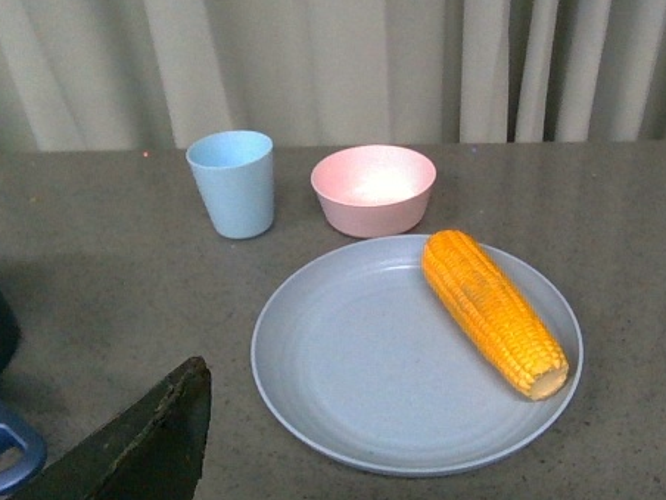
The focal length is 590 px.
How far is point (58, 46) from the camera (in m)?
0.657
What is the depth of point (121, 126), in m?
0.722
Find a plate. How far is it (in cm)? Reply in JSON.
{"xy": [364, 367], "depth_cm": 40.9}
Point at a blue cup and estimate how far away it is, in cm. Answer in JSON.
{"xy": [223, 154], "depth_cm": 56.1}
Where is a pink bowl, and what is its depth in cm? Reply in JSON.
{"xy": [374, 188], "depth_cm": 61.2}
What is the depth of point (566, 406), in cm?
34.8
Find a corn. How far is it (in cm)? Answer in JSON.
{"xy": [482, 298], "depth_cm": 40.7}
